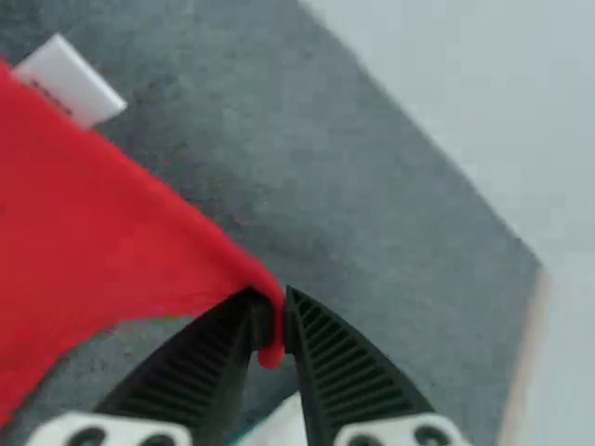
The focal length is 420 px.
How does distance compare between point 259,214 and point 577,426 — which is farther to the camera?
point 577,426

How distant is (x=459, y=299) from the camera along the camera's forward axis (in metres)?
0.487

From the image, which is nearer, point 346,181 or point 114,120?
point 114,120

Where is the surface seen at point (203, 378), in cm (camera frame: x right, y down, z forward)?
(-2.2, 3.3, 8.9)

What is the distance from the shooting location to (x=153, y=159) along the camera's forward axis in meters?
0.321

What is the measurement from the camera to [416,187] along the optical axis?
18.66 inches

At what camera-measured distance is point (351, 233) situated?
0.414 meters

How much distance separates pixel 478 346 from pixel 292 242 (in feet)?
0.901

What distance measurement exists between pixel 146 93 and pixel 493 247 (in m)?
0.438

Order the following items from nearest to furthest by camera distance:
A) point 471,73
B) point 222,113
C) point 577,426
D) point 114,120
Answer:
point 114,120, point 222,113, point 471,73, point 577,426

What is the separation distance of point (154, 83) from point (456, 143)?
33.7cm

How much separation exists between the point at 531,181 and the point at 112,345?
0.461 m

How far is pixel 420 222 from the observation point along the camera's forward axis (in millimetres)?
470

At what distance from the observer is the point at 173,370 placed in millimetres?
91

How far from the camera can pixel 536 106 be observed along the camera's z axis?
1.354ft

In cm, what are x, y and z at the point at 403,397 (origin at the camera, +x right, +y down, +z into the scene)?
(2.0, 3.5, 8.5)

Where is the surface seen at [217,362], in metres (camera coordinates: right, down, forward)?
(-0.020, 0.032, 0.096)

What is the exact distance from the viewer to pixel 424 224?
1.551 feet

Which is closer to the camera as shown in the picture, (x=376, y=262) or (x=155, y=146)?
(x=155, y=146)

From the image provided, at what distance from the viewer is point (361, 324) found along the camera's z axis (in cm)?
40.3

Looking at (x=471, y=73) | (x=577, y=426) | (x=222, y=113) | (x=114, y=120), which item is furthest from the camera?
(x=577, y=426)

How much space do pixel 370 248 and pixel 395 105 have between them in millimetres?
172
